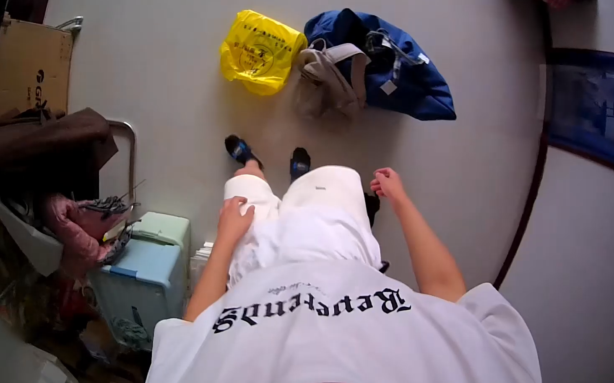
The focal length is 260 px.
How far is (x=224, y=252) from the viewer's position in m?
0.53

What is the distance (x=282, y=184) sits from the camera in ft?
4.91

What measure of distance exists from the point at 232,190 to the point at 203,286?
0.41 m

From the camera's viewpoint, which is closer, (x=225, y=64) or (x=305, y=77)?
(x=225, y=64)

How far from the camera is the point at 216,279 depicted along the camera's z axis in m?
0.47

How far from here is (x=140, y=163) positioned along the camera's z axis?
52.34 inches

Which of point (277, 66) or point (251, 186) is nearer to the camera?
point (251, 186)

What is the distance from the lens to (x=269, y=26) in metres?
1.12

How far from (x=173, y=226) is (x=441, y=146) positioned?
2150mm

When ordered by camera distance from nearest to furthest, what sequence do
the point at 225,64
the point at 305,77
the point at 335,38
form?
1. the point at 335,38
2. the point at 225,64
3. the point at 305,77

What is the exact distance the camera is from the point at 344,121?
132.7 centimetres

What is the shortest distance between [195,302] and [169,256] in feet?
2.36

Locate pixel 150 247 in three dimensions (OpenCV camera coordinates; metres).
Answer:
(-0.743, 0.271, 1.045)

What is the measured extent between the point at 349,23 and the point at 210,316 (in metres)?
1.22

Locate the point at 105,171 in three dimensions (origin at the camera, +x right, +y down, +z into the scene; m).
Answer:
(-1.021, -0.102, 1.015)

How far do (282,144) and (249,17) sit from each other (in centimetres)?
74.1

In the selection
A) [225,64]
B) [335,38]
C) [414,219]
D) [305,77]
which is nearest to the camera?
[414,219]

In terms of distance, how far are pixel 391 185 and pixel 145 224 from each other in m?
1.18

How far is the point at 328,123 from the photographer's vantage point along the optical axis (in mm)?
1346

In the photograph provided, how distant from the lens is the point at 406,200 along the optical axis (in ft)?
1.97

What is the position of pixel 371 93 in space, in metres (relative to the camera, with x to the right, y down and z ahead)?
(0.316, -0.475, 1.159)

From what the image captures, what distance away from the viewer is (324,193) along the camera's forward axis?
722 millimetres

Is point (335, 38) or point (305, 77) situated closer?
point (335, 38)
